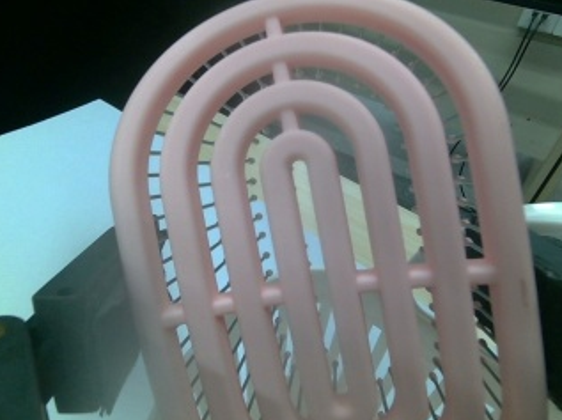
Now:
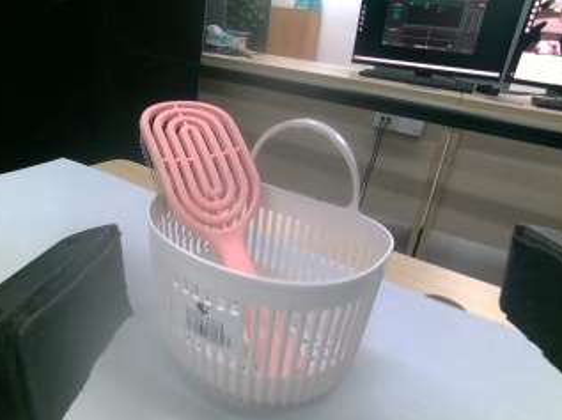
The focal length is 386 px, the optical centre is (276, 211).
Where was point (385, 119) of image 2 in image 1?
[539, 17]
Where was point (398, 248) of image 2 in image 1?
hidden
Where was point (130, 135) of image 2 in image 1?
hidden
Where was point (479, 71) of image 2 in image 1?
out of view
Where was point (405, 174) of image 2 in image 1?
[548, 95]
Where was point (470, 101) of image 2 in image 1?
out of view
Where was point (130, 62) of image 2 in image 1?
out of view
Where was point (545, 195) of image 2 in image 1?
out of view
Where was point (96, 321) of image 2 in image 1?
on the gripper
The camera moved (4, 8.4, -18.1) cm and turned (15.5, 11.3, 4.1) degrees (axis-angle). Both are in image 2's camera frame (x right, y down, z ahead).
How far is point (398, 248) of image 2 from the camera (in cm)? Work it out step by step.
Same point in image 1: hidden, so can't triangulate
Depth by eye ~ 156.6 cm
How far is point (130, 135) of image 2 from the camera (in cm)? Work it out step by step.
Same point in image 1: hidden, so can't triangulate
Depth by eye ~ 131.6 cm
